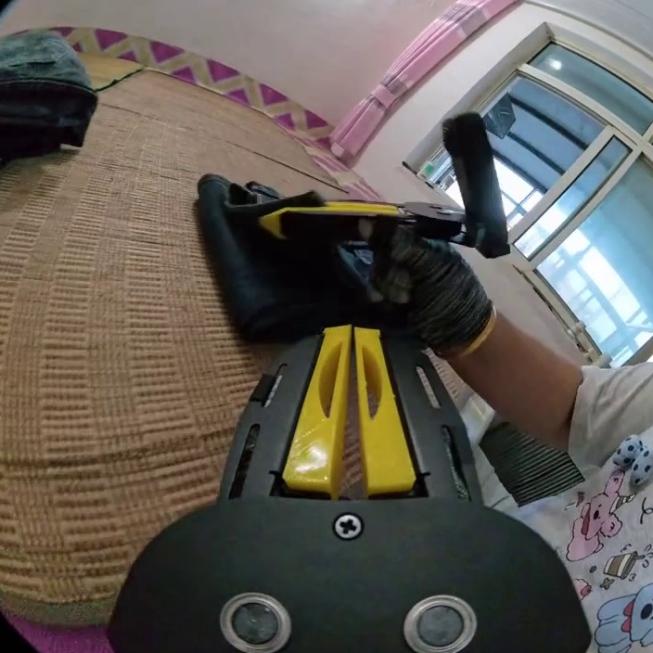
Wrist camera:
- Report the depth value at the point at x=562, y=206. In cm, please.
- I'd say 102.4 centimetres.
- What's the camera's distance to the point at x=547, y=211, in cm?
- It's 109.2 centimetres away.
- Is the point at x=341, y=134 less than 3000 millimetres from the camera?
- Yes.
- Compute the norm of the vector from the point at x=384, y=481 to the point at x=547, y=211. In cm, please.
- Around 178.8 centimetres.
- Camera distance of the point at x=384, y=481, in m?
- Depth: 0.060 metres.
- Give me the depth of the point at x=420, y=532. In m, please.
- Somewhere near 0.042 metres.
